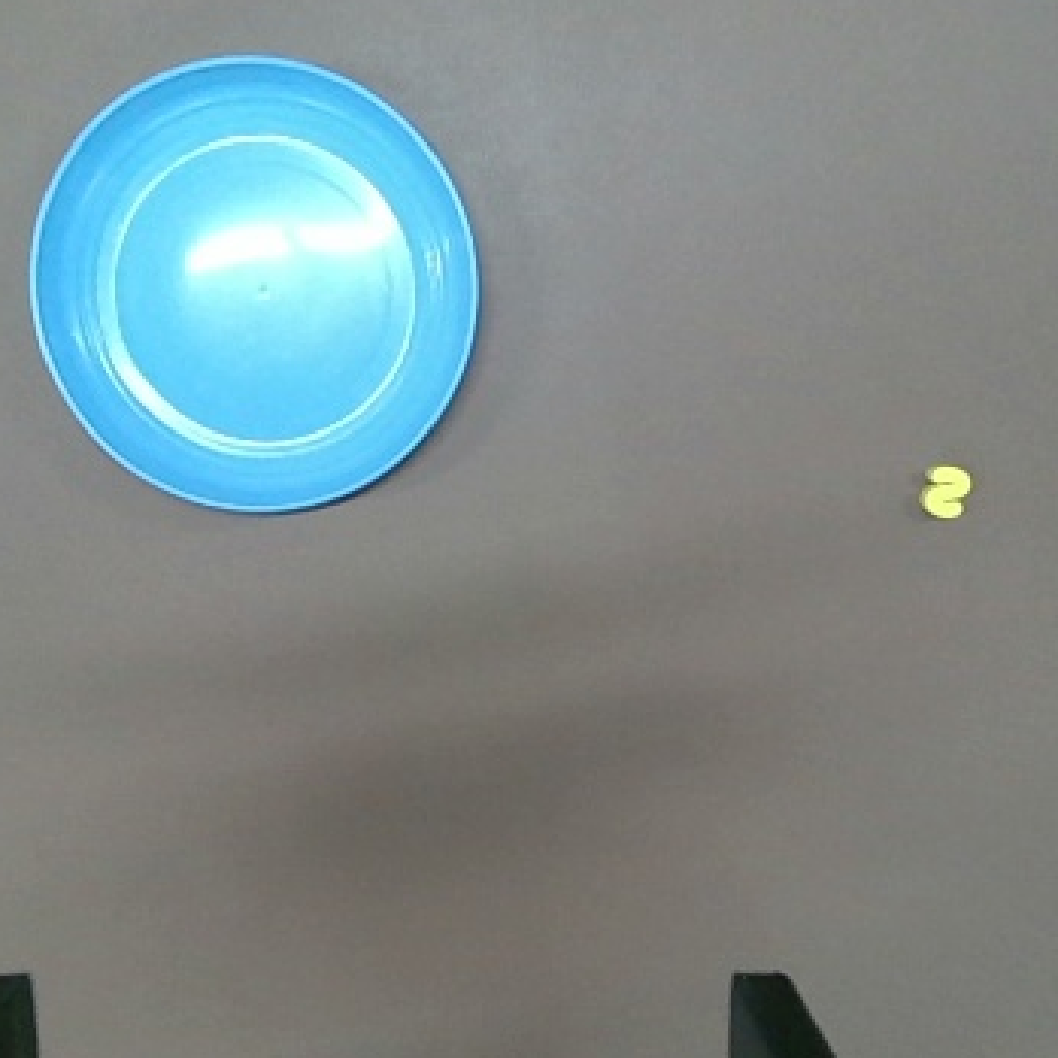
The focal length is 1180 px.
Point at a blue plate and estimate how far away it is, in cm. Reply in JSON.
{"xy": [253, 241], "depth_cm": 52.7}
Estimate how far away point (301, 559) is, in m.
0.559
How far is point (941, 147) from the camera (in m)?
0.531
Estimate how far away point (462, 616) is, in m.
0.565
